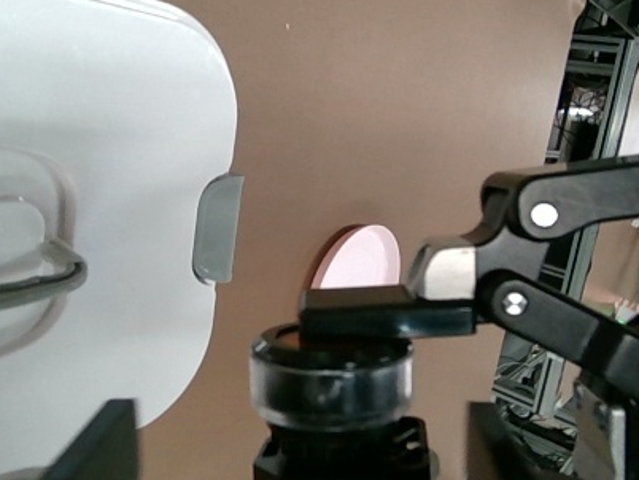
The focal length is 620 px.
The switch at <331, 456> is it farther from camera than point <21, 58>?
no

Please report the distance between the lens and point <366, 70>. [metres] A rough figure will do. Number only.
0.70

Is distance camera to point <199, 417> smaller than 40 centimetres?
no

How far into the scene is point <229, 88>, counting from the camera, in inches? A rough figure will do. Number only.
13

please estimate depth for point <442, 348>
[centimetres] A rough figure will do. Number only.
109

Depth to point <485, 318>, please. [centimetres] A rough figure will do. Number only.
19

